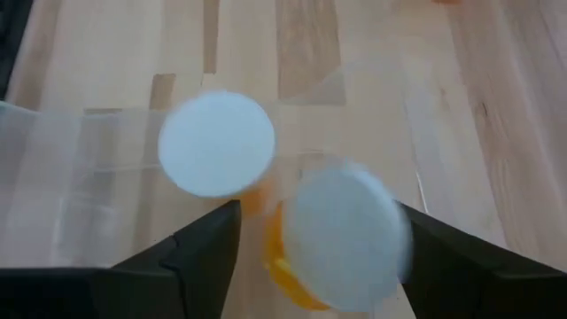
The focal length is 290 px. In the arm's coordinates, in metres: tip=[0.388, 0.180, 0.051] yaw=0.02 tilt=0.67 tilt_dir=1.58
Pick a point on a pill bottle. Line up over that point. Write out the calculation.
Pill bottle: at (341, 234)
Going straight down, the gripper lands at: (312, 210)
Gap right in the image: about 0.007 m
Gap up in the image: about -0.010 m
Image right, in the arm's axes = (cos(yaw), sin(yaw)) = (cos(0.02), sin(0.02)) = (1.000, 0.020)
Image up, in the arm's axes = (-sin(yaw), cos(yaw)) = (-0.020, 1.000)
Move = gap right * image right + gap up * image up = 0.007 * (1.000, 0.020) + (-0.010) * (-0.020, 1.000) = (0.007, -0.010) m
Goal = tip + move = (0.388, 0.180) + (0.007, -0.010) = (0.395, 0.170) m
Length of the move = sqrt(0.007^2 + (-0.010)^2) = 0.012 m
Lined up already (within 0.02 m)? 0.012 < 0.02, so yes
